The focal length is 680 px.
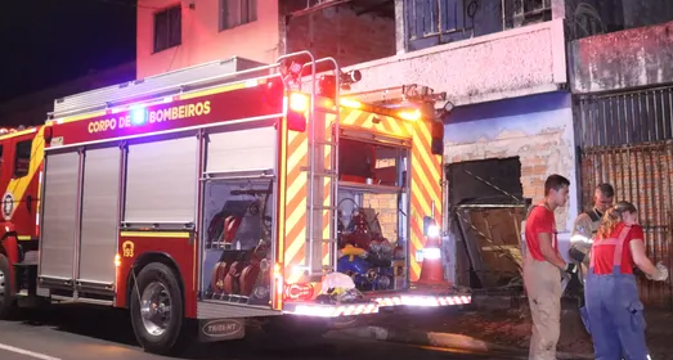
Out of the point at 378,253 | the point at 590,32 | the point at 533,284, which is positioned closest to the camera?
the point at 533,284

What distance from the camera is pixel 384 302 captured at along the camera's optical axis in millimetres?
6696

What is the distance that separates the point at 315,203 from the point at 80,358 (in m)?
3.41

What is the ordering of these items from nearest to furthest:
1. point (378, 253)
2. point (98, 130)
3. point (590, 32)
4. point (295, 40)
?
point (378, 253)
point (98, 130)
point (590, 32)
point (295, 40)

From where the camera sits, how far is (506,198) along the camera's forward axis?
1244 centimetres

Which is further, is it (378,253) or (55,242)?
(55,242)

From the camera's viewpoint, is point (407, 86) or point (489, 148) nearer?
point (407, 86)

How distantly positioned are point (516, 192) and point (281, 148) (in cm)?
682

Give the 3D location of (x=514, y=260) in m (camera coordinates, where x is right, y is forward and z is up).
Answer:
(3.21, 12.11, -1.45)

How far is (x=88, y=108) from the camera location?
9.54m

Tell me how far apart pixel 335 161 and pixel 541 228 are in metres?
2.17

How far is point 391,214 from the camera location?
27.7 feet

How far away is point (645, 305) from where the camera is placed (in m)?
10.1

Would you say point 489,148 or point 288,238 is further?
point 489,148

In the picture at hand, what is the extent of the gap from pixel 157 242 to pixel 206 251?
775 mm

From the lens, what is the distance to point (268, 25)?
17.2 metres

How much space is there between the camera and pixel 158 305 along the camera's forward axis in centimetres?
802

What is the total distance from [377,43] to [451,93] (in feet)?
18.3

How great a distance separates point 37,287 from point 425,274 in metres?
5.72

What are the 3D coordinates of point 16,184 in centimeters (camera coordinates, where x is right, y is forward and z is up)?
(-506, 1096, -7)

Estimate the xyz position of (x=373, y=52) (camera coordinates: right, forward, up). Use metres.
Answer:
(0.99, 17.75, 3.38)

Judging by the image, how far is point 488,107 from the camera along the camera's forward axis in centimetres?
1240

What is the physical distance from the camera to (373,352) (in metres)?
8.36
